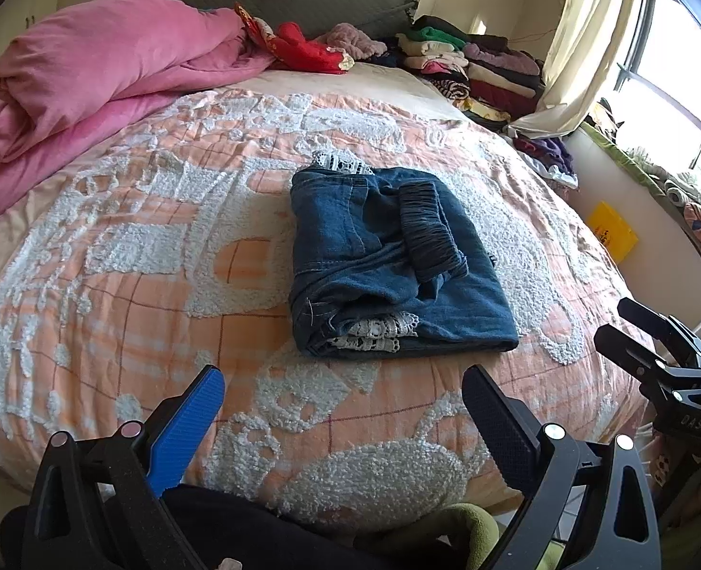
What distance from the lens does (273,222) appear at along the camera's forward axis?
10.59 inches

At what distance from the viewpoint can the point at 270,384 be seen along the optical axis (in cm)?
18.6

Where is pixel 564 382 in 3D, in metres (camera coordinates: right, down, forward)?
(0.220, 0.098, 0.230)

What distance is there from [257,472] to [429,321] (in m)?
0.164

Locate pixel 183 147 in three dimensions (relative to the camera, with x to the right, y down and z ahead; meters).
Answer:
(-0.218, -0.182, 0.312)

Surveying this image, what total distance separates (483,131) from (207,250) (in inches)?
31.33

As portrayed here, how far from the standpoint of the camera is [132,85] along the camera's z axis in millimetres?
334

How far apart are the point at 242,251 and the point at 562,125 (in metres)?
1.844

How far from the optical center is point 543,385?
226 millimetres

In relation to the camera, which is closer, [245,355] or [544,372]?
[245,355]

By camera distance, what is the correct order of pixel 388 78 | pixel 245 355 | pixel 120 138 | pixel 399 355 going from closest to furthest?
1. pixel 245 355
2. pixel 399 355
3. pixel 120 138
4. pixel 388 78

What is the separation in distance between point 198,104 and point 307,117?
0.242 meters

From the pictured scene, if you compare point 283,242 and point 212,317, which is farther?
point 283,242

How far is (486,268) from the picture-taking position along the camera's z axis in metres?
0.263

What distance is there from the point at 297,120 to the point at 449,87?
1.354 metres

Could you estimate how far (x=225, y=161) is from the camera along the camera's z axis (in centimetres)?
31.9

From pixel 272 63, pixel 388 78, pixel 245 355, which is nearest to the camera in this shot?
pixel 245 355

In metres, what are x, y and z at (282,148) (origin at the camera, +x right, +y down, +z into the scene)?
(-0.091, -0.186, 0.363)

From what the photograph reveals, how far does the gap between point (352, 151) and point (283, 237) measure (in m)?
0.217

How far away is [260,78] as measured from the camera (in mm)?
711

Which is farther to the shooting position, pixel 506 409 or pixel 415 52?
pixel 415 52

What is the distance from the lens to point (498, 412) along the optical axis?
7.7 centimetres

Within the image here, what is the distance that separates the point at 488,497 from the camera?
191mm
